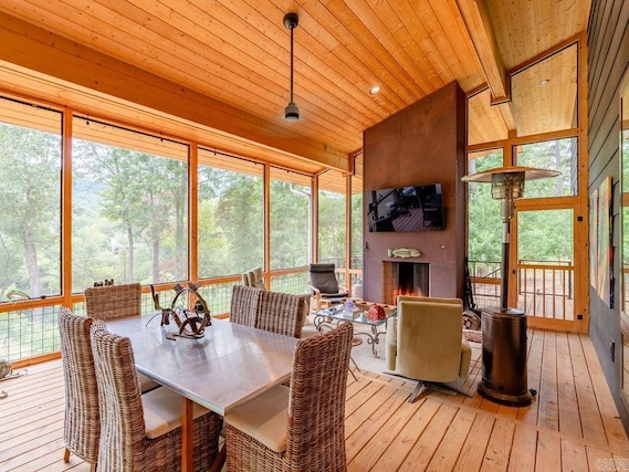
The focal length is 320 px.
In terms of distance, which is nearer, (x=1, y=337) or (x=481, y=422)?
(x=481, y=422)

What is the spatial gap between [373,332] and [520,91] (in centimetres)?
479

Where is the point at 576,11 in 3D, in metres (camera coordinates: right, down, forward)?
(3.42, -2.93, 4.21)

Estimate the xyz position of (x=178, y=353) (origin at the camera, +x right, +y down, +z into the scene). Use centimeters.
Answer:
(-84, 72, 195)

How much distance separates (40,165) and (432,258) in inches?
213

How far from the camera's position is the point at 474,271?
557 cm

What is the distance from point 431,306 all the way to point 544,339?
9.61ft

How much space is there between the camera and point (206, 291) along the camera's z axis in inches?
200

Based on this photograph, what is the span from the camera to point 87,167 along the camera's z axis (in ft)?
12.4

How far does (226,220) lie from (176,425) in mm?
3982

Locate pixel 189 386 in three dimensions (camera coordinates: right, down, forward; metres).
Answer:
(-0.60, 0.72, 1.52)

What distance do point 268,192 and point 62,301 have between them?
3.50 metres

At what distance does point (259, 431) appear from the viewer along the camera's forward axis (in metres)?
1.56

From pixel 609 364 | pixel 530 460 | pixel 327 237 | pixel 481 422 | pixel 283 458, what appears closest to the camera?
pixel 283 458

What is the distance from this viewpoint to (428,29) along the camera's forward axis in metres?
3.77

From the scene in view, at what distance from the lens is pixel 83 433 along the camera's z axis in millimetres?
1803

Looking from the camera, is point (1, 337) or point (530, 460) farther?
point (1, 337)

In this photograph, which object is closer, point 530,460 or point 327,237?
point 530,460

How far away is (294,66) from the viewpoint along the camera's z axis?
12.6ft

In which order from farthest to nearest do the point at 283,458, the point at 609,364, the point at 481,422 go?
the point at 609,364 → the point at 481,422 → the point at 283,458

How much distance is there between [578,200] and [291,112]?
4474 millimetres

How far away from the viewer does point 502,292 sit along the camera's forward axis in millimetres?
2844

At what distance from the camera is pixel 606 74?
10.2 feet
